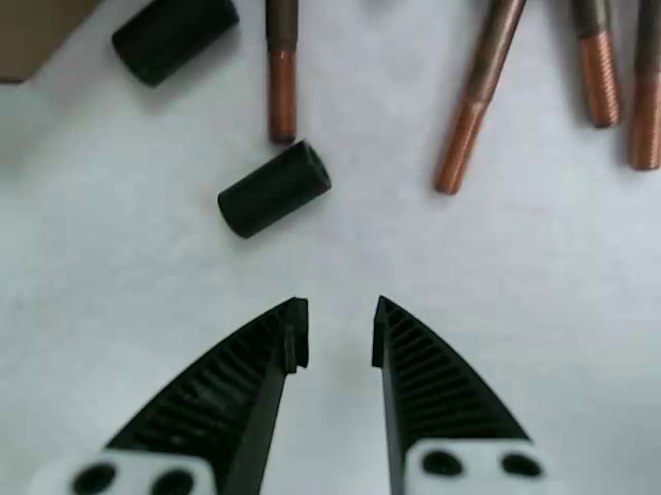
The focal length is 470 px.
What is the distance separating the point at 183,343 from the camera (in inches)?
7.40

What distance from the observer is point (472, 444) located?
0.078 metres

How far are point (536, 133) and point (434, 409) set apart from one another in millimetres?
107

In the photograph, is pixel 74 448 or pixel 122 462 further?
pixel 74 448

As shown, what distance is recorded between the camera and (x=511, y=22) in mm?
138

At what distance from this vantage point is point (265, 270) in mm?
176

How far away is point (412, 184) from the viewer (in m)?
0.163

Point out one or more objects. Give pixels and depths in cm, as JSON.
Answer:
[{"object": "loose sleeve", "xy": [274, 188], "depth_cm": 14.8}]

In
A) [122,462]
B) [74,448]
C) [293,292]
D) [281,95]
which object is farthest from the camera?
[74,448]

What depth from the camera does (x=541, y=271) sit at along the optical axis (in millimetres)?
168

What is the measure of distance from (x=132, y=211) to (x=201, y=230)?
0.087 feet

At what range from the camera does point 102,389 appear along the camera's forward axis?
0.648 ft

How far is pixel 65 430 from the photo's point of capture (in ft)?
0.675

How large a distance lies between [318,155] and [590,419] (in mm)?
147

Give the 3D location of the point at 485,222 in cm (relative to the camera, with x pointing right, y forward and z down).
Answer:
(5.5, 16.5, -0.9)

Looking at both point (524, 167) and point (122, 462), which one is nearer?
point (122, 462)

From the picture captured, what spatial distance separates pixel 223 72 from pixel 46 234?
0.307 feet

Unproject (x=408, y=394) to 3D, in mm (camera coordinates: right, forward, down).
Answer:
(16, 94, 30)
